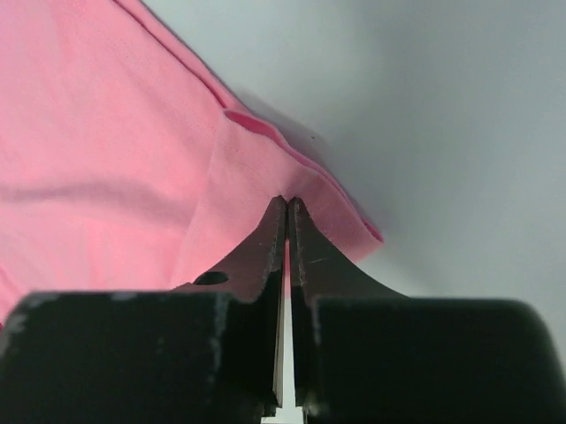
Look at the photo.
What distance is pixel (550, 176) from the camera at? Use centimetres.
11.3 cm

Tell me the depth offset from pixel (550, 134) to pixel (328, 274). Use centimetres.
-3.2 cm

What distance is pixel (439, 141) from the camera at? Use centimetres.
12.4 cm

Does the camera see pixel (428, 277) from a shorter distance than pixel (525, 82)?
no

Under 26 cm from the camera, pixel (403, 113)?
yes

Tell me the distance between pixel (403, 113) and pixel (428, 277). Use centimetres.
7.2 cm

